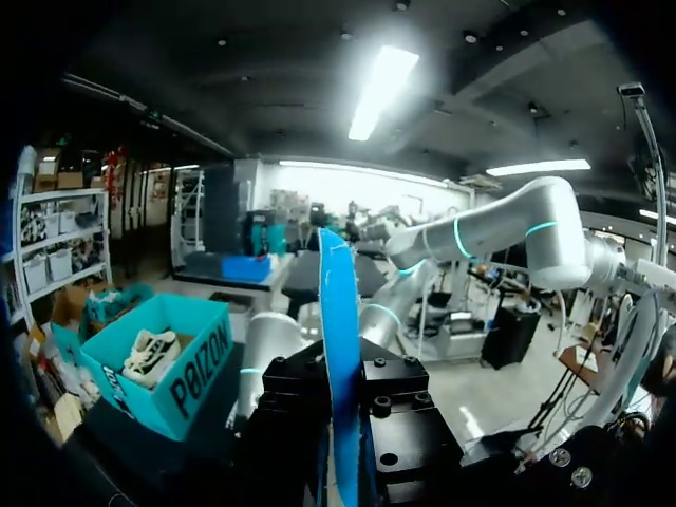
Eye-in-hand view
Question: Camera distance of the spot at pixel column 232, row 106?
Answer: Roughly 2.64 m.

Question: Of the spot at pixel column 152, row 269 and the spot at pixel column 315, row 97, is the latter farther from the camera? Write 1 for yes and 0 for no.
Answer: 0

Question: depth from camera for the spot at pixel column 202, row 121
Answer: Roughly 2.75 m.

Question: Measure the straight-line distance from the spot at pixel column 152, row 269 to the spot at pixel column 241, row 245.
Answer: Roughly 3.05 m.

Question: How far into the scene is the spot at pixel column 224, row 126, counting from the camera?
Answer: Roughly 3.08 m.

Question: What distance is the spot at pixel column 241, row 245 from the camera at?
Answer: Roughly 1.65 m.

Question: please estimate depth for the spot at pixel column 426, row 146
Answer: Roughly 3.53 m.

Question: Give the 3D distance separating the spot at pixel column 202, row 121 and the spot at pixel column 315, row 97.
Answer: Roughly 2.08 m.

